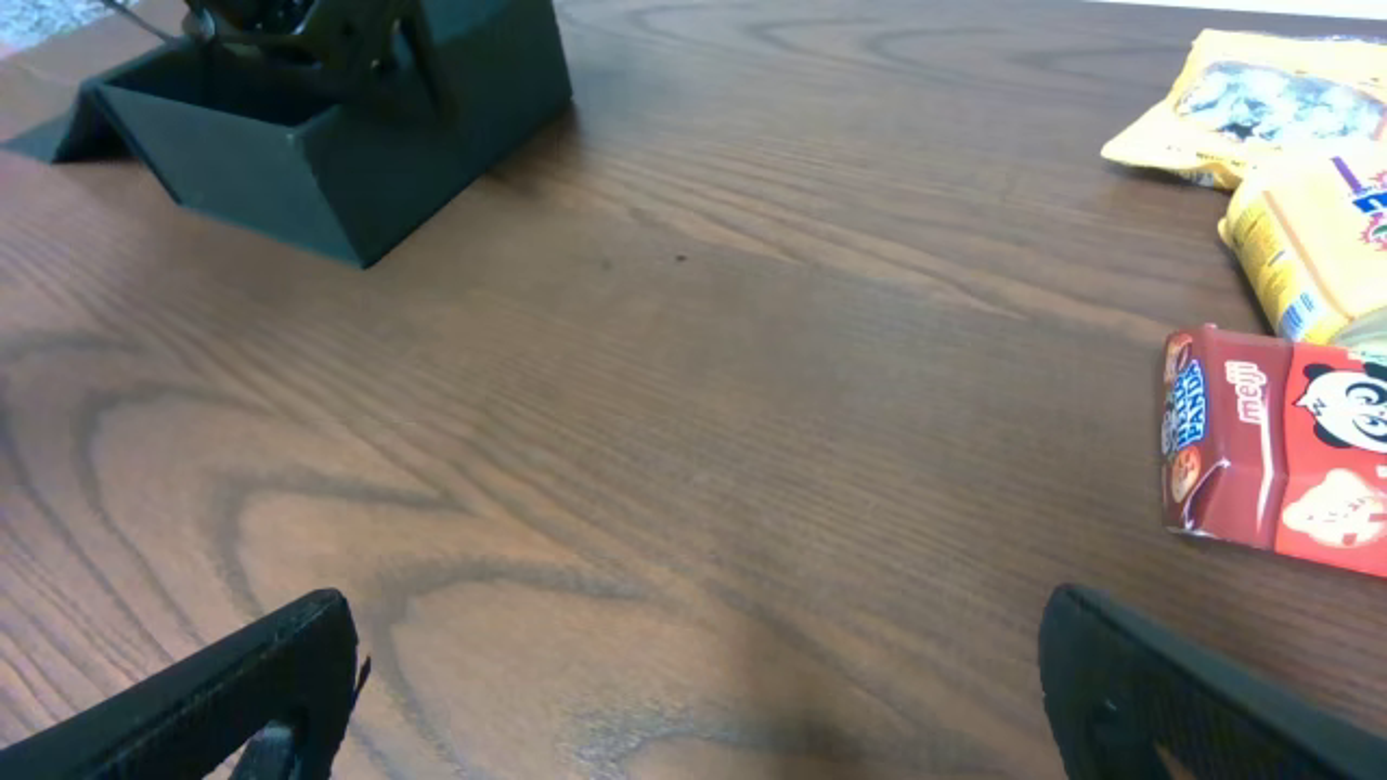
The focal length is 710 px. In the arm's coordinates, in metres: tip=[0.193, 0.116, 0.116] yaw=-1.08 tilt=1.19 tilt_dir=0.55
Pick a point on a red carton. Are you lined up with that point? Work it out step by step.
Red carton: at (1273, 421)
Going straight down, the gripper lands: below the picture
Gap right in the picture ≈ 0.160 m
Gap up in the picture ≈ 0.094 m
Picture right, in the arm's axes = (cos(yaw), sin(yaw)) = (cos(-1.08), sin(-1.08)) = (0.471, -0.882)
Picture up, in the arm's axes = (-sin(yaw), cos(yaw)) = (0.882, 0.471)
Move = gap right · picture right + gap up · picture up = 0.160 · (0.471, -0.882) + 0.094 · (0.882, 0.471) = (0.158, -0.097) m
New position = tip + move = (0.193, 0.116) + (0.158, -0.097) = (0.351, 0.019) m
Distance to move = √(0.158² + (-0.097)²) = 0.185 m
Lined up (within 0.02 m)? 0.185 ≥ 0.02, so no
